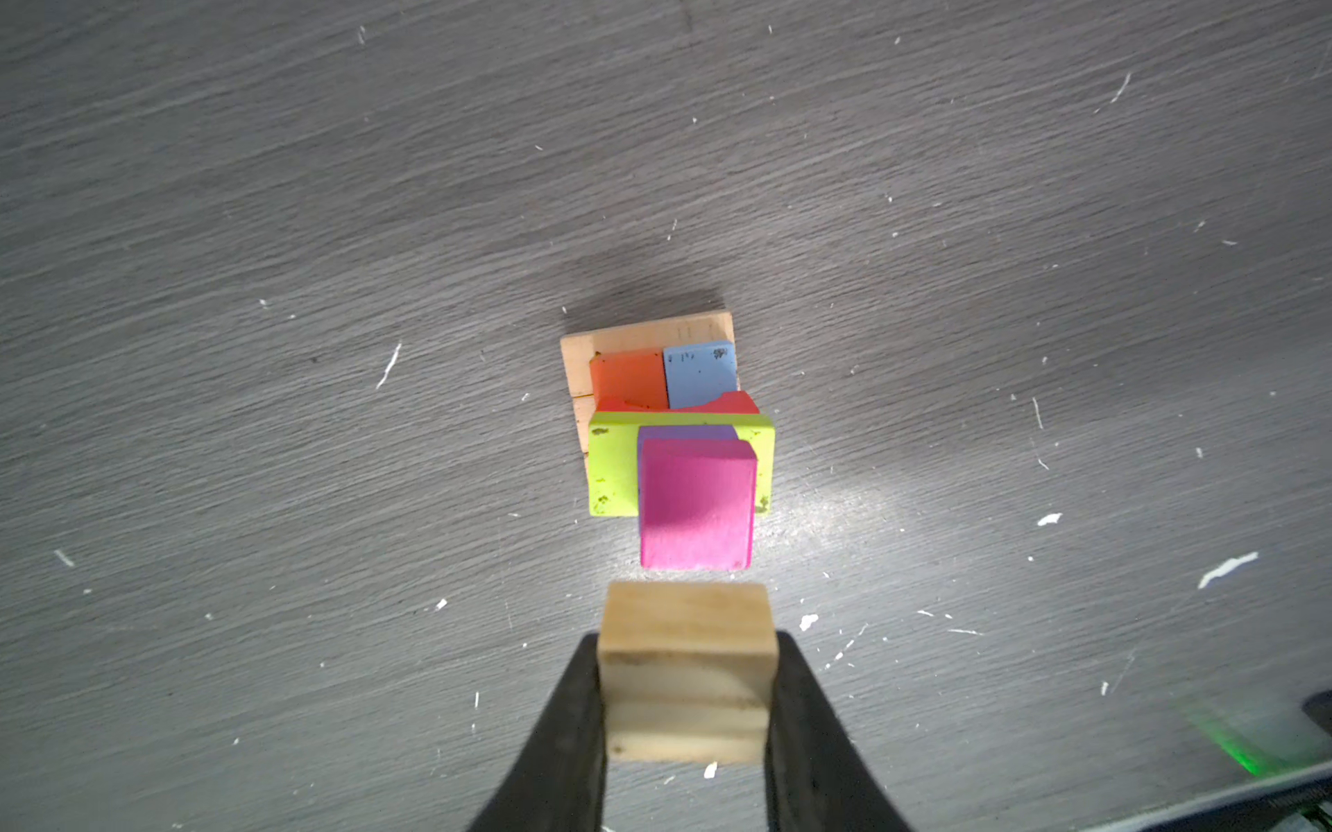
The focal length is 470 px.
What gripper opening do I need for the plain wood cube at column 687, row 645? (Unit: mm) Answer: I'd say 29 mm.
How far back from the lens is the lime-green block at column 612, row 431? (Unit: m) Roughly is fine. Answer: Looks like 0.15 m.
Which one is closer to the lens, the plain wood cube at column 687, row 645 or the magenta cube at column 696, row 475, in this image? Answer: The plain wood cube.
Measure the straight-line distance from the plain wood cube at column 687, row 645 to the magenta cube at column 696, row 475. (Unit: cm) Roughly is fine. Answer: My estimate is 5 cm.
